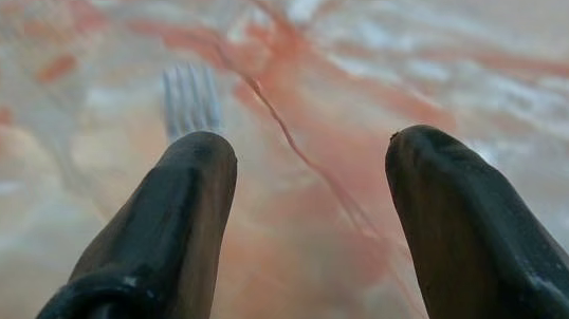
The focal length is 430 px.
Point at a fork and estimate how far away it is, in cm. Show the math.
Location: (190, 91)
Opposite edges: (163, 105), (217, 95)
Apparent size = √((217 − 163)² + (105 − 95)²) = 55 px
Actual size ≈ 2.6 cm
Distance = focal length × actual size ÷ apparent size = 430 × 2.6 ÷ 55 = 20.3 cm
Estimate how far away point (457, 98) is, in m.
0.182
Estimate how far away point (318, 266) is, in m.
0.135
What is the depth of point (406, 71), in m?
0.199
